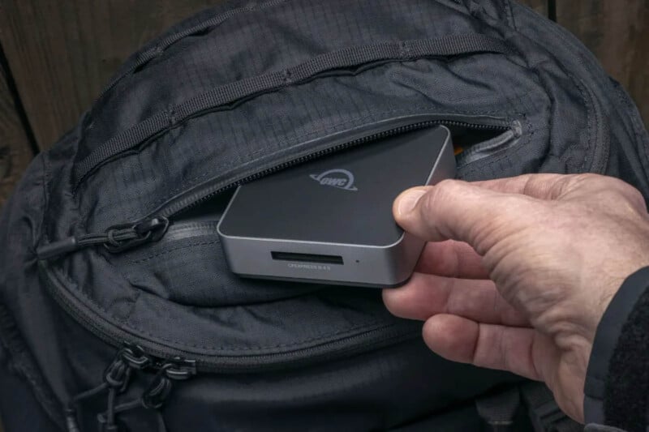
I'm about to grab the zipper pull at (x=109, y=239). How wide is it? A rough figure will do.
1 centimetre
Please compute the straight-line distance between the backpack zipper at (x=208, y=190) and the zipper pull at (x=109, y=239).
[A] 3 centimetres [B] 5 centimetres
B
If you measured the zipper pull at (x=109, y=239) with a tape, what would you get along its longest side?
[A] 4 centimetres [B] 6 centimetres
B
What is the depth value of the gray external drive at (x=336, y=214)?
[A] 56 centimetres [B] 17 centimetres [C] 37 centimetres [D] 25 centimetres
A
